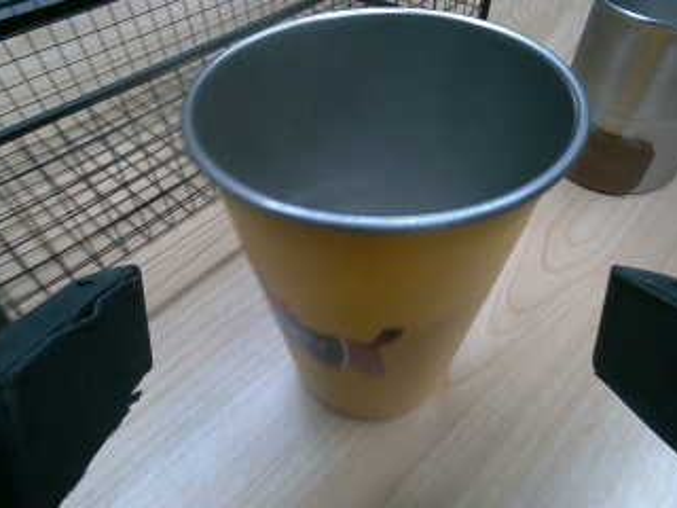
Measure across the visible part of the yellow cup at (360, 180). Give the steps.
Physical span ~ 7.8 cm
Edge pixels: (198, 83), (502, 266)
Span in the image = sqrt((502 - 198)**2 + (266 - 83)**2) = 355 px
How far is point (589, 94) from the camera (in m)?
0.217
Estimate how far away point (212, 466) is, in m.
0.159
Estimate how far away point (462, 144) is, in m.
0.138
